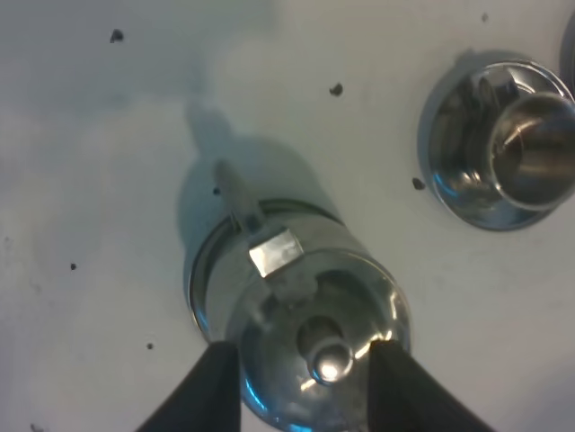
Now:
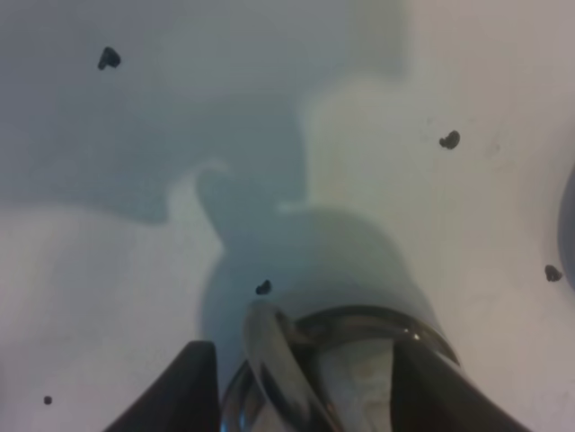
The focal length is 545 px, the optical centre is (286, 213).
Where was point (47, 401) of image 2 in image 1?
[71, 269]
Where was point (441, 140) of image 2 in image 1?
[330, 90]
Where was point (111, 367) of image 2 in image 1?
[116, 245]
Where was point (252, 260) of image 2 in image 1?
[210, 171]
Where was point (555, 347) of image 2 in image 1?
[427, 240]
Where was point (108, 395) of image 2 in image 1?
[113, 266]
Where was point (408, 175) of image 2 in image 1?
[311, 113]
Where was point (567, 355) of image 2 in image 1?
[437, 247]
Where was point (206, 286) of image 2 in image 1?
[179, 188]
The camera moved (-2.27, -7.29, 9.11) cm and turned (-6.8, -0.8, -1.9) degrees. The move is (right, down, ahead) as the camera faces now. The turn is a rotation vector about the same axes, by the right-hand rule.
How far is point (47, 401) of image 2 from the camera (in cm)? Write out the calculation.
Match in image 1: (71, 269)
Lens distortion: small
Without the rotation = (71, 269) rotated by (6.8, 0.8, 1.9) degrees = (80, 197)
Disparity in y = 197 - 401 = -204 px
Pixels from centre = 197 - 213 = -16 px
Depth = (focal length × move down - pixels from centre × move ahead) / disparity = (545 × (-7.29) - (-16) × 9.11) / (-204) = (-3973.05 - (-145.76)) / (-204) = -3827.29 / (-204) = 18.8 cm
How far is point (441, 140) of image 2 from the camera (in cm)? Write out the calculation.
Match in image 1: (330, 90)
Lens distortion: small
Without the rotation = (330, 90) rotated by (6.8, 0.8, 1.9) degrees = (345, 21)
Disparity in y = 21 - 140 = -119 px
Pixels from centre = 21 - 213 = -192 px
Depth = (focal length × move down - pixels from centre × move ahead) / disparity = (545 × (-7.29) - (-192) × 9.11) / (-119) = (-3973.05 - (-1749.12)) / (-119) = -2223.93 / (-119) = 18.7 cm
